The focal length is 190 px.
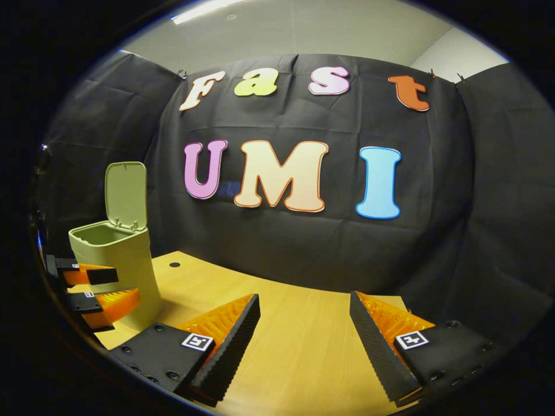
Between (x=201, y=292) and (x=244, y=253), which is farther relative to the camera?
(x=244, y=253)

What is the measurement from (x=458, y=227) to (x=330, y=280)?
2.008ft

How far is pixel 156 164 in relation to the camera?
3.106 feet

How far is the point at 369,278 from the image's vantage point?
63.2 cm

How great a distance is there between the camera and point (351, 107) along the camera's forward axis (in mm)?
636

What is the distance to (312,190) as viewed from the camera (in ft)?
2.226

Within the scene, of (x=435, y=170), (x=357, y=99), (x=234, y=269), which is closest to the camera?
(x=435, y=170)

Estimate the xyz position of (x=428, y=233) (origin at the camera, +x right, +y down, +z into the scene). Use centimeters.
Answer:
(56.9, 9.3, 54.9)

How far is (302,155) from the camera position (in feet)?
2.257

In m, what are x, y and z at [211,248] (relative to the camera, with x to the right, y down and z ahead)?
(-0.320, 0.207, 0.852)

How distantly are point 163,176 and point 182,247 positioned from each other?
454mm

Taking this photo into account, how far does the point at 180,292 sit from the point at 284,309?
37.8 centimetres

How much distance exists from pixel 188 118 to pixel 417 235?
1262 mm

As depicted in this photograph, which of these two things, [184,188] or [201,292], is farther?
[184,188]

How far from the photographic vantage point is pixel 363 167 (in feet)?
2.042

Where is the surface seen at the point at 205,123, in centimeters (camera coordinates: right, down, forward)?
(-37.0, -48.1, 82.0)

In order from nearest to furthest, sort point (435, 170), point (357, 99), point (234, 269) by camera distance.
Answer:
point (435, 170)
point (357, 99)
point (234, 269)

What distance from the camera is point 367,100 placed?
2.026 feet

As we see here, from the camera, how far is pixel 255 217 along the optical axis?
0.756 meters

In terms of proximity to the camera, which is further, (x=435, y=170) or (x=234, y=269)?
(x=234, y=269)

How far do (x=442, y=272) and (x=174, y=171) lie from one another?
54.86 inches

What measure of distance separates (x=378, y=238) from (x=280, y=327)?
0.484 meters

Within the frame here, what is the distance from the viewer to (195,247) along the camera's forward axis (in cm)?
88.9
